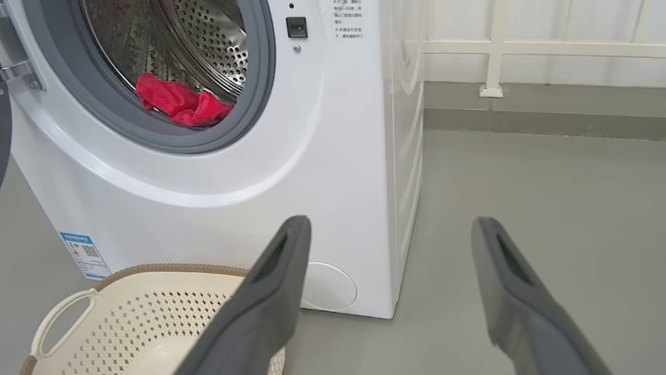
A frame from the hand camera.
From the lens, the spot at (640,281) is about 0.68 m away.
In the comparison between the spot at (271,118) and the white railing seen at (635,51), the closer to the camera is the spot at (271,118).
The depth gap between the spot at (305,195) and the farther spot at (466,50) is 0.72 m.
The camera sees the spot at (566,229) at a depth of 0.82 m.
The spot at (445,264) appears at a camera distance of 0.78 m.
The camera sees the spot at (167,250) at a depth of 0.71 m.
